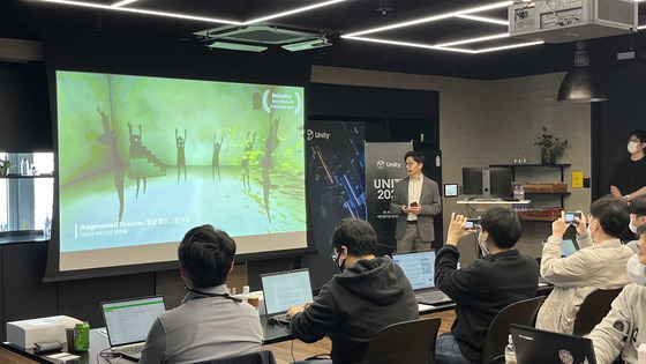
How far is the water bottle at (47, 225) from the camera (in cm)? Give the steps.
Edge pixels: (47, 213), (46, 239)
Physical span ≈ 25.8 cm
Span in pixels = √((47 - 46)² + (239 - 213)²) = 26 px
Focal length ≈ 730 px
Distance from the camera = focal length · physical span / span in pixels = 730 · 25.8 / 26 = 724.4 cm
